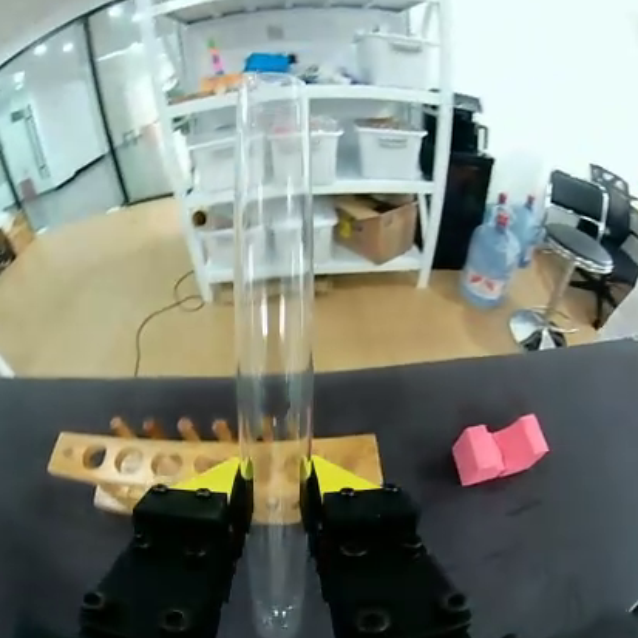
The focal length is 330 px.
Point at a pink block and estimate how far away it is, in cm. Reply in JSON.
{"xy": [479, 461], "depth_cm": 21.8}
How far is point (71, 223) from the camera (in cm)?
298.8
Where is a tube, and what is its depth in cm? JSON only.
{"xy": [272, 212], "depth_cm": 8.6}
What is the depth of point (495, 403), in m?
0.294
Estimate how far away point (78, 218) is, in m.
3.010
